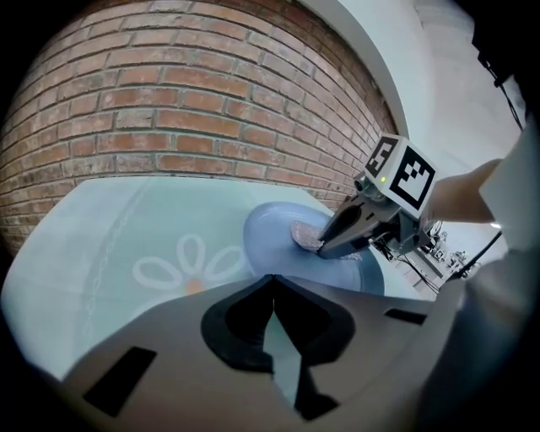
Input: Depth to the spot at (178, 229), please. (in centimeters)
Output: ~16.5 cm
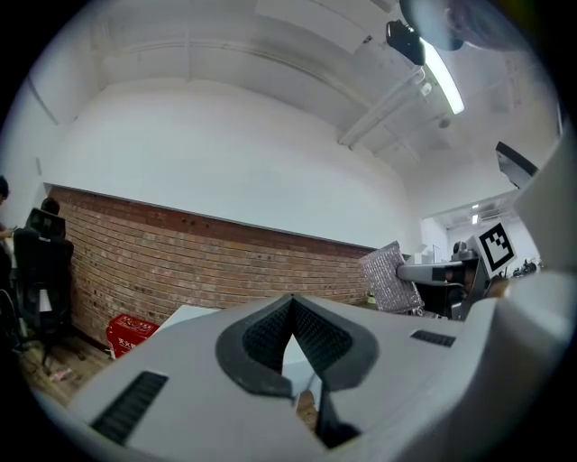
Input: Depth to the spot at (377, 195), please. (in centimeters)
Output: ~170.2 cm
